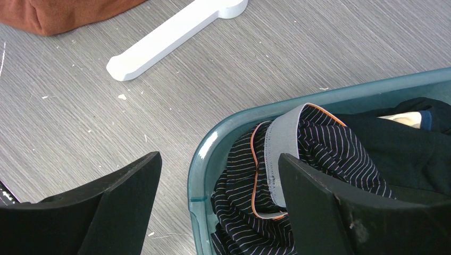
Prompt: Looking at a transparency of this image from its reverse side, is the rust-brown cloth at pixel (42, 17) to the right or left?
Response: right

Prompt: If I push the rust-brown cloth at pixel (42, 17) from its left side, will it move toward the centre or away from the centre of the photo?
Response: toward the centre

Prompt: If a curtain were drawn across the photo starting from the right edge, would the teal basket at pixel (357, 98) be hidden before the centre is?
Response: yes

